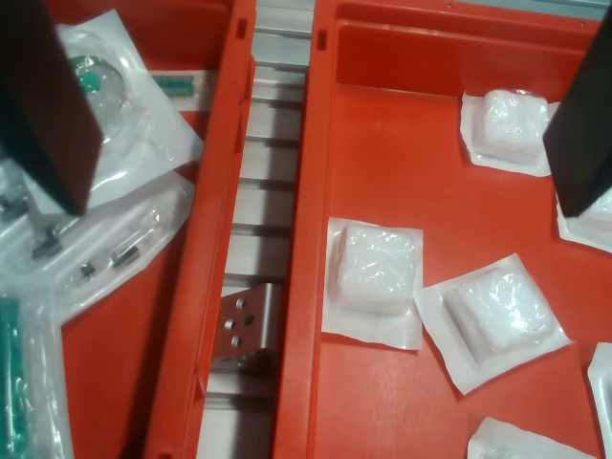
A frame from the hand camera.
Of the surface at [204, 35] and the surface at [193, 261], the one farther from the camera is the surface at [204, 35].
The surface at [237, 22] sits 0.407 m from the camera.
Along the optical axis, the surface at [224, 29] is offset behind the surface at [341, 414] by 0.091 m.
